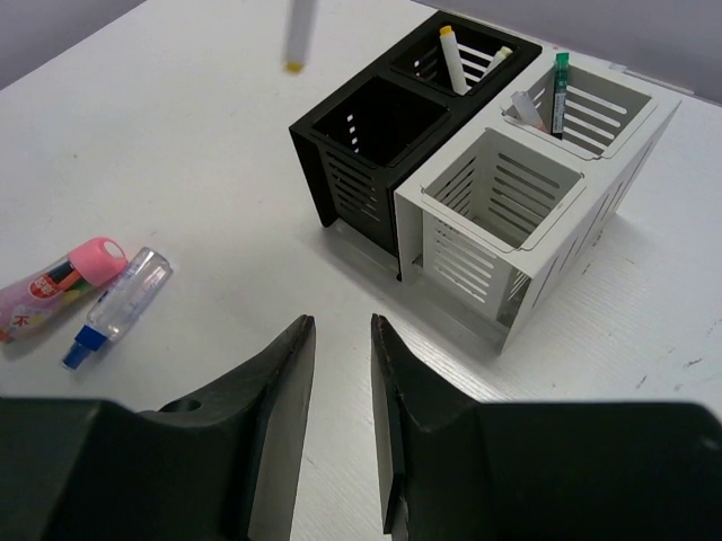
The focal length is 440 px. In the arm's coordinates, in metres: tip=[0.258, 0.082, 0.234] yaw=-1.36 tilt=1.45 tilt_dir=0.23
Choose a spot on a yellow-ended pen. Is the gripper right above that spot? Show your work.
Yellow-ended pen: at (299, 23)
Where the gripper would land: (390, 453)
Error right in the image ≈ -0.030 m
Error up in the image ≈ 0.194 m
Image right, in the arm's axes = (cos(yaw), sin(yaw)) = (cos(-1.36), sin(-1.36)) = (0.209, -0.978)
Image up, in the arm's axes = (-sin(yaw), cos(yaw)) = (0.978, 0.209)
Move = error right × image right + error up × image up = -0.030 × (0.209, -0.978) + 0.194 × (0.978, 0.209) = (0.183, 0.070) m
Goal = tip + move = (0.258, 0.082) + (0.183, 0.070) = (0.441, 0.152) m
Distance to move = √(0.183² + 0.070²) = 0.196 m
Lined up (within 0.02 m)? 0.196 ≥ 0.02, so no
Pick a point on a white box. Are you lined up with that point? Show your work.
White box: at (502, 209)
Where the gripper would land: (390, 453)
Error right in the image ≈ 0.103 m
Error up in the image ≈ 0.180 m
Image right, in the arm's axes = (cos(yaw), sin(yaw)) = (cos(-1.36), sin(-1.36)) = (0.209, -0.978)
Image up, in the arm's axes = (-sin(yaw), cos(yaw)) = (0.978, 0.209)
Move = error right × image right + error up × image up = 0.103 × (0.209, -0.978) + 0.180 × (0.978, 0.209) = (0.198, -0.063) m
Goal = tip + move = (0.258, 0.082) + (0.198, -0.063) = (0.456, 0.019) m
Distance to move = √(0.198² + (-0.063)²) = 0.208 m
Lined up (within 0.02 m)? 0.208 ≥ 0.02, so no
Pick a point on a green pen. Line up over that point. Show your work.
Green pen: at (562, 59)
Where the gripper would land: (390, 453)
Error right in the image ≈ 0.150 m
Error up in the image ≈ 0.254 m
Image right, in the arm's axes = (cos(yaw), sin(yaw)) = (cos(-1.36), sin(-1.36)) = (0.209, -0.978)
Image up, in the arm's axes = (-sin(yaw), cos(yaw)) = (0.978, 0.209)
Move = error right × image right + error up × image up = 0.150 × (0.209, -0.978) + 0.254 × (0.978, 0.209) = (0.280, -0.094) m
Goal = tip + move = (0.258, 0.082) + (0.280, -0.094) = (0.538, -0.012) m
Distance to move = √(0.280² + (-0.094)²) = 0.295 m
Lined up to begin with (within 0.02 m)? 0.295 ≥ 0.02, so no
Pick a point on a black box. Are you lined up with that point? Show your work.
Black box: at (389, 130)
Where the gripper would land: (390, 453)
Error right in the image ≈ 0.013 m
Error up in the image ≈ 0.261 m
Image right, in the arm's axes = (cos(yaw), sin(yaw)) = (cos(-1.36), sin(-1.36)) = (0.209, -0.978)
Image up, in the arm's axes = (-sin(yaw), cos(yaw)) = (0.978, 0.209)
Move = error right × image right + error up × image up = 0.013 × (0.209, -0.978) + 0.261 × (0.978, 0.209) = (0.258, 0.042) m
Goal = tip + move = (0.258, 0.082) + (0.258, 0.042) = (0.516, 0.124) m
Distance to move = √(0.258² + 0.042²) = 0.261 m
Lined up (within 0.02 m)? 0.261 ≥ 0.02, so no
